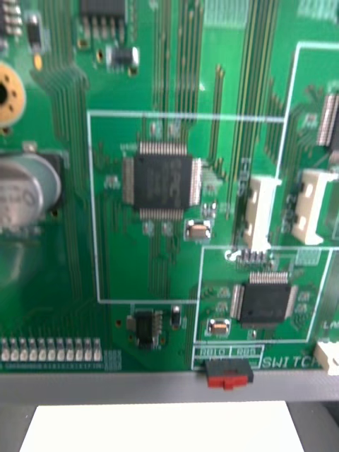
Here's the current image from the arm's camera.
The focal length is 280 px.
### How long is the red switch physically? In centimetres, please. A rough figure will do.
About 1 cm

